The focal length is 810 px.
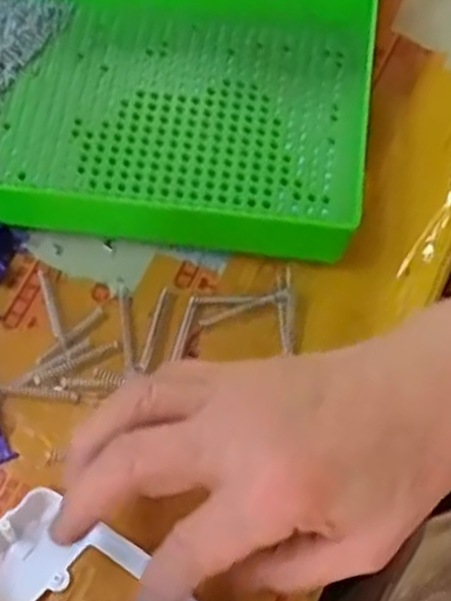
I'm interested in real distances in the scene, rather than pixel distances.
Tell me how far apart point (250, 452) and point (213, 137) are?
195 mm

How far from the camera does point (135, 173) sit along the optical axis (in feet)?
1.33

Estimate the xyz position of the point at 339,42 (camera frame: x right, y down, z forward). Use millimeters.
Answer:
(58, -131, 444)

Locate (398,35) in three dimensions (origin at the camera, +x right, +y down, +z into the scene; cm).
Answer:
(9.2, -14.0, 46.3)

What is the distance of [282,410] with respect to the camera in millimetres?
277

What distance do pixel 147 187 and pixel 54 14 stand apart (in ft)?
0.38

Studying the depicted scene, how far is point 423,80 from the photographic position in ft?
1.49

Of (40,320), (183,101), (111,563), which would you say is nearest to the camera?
(111,563)

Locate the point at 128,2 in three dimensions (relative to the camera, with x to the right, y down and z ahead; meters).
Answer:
(-0.051, -0.154, 0.447)

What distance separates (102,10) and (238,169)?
12.0 cm

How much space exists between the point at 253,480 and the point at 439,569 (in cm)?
13.1

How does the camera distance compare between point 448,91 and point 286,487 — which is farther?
point 448,91

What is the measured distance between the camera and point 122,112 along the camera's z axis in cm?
41.8

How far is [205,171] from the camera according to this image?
406mm

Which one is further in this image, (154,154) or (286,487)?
(154,154)

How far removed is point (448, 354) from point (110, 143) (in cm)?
20.3

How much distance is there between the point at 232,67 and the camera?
1.425 feet

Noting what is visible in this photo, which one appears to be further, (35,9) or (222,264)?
(35,9)

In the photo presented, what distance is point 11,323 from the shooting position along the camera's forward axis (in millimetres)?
376

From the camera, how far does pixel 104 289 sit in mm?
385

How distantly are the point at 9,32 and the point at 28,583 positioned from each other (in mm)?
277

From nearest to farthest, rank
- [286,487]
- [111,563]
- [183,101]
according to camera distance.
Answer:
1. [286,487]
2. [111,563]
3. [183,101]

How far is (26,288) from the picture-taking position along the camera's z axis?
0.38 metres
